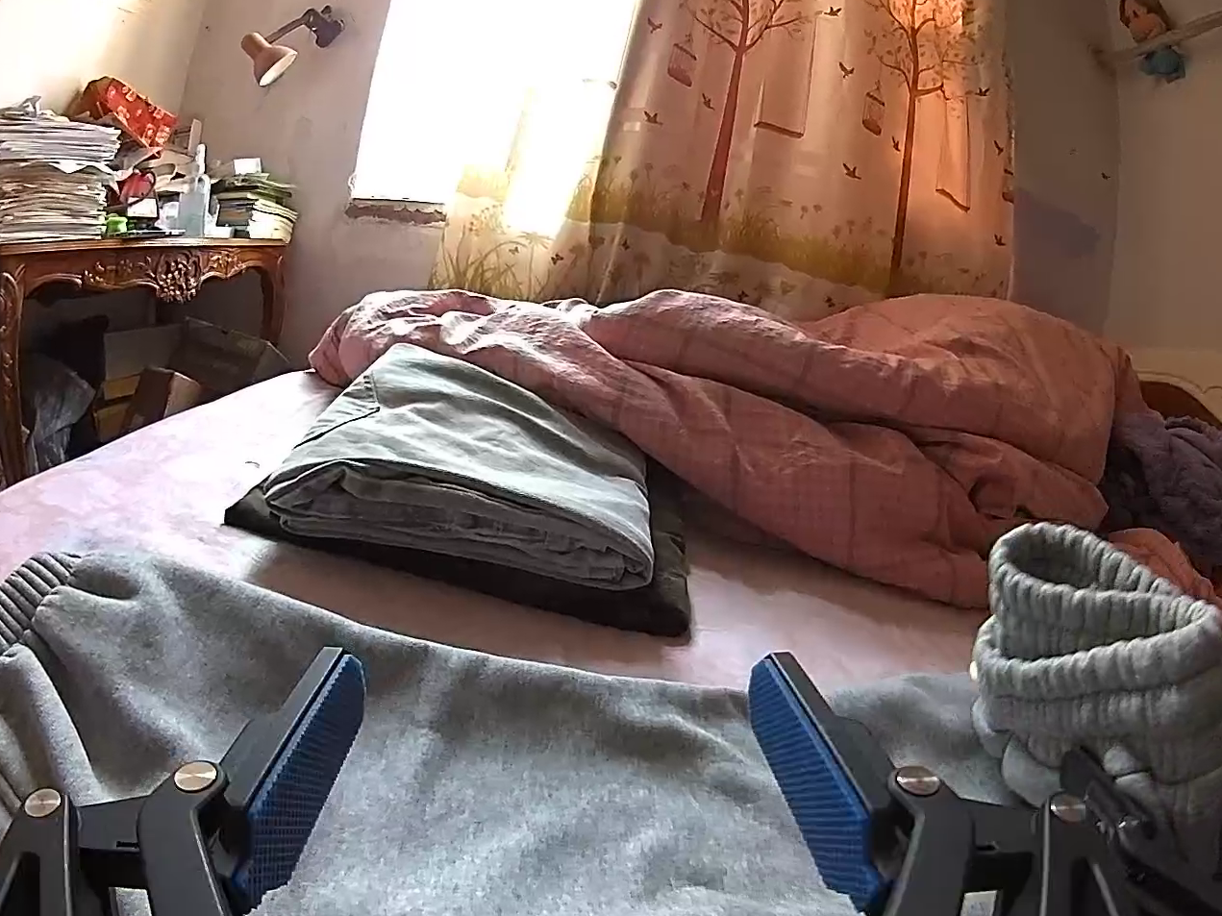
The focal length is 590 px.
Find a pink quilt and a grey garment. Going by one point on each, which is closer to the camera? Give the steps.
Pink quilt: at (888, 435), depth: about 51.0 cm
Grey garment: at (519, 487), depth: about 37.3 cm
Compare the depths: 37.3 < 51.0
Closer: grey garment
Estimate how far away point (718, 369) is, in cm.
53.8
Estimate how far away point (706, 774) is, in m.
0.24
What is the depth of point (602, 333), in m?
0.57
